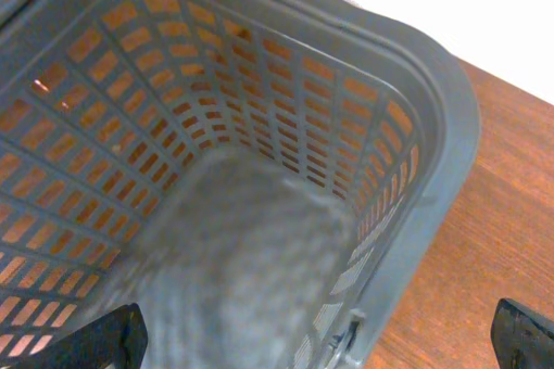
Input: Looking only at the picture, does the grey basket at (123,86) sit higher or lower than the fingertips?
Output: Higher.
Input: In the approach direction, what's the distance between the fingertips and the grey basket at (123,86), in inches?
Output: Around 9.8 in.
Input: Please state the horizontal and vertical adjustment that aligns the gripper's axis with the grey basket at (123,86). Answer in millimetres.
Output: 175 mm to the left, 23 mm up.
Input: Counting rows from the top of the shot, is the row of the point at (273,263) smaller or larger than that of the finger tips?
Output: Smaller.
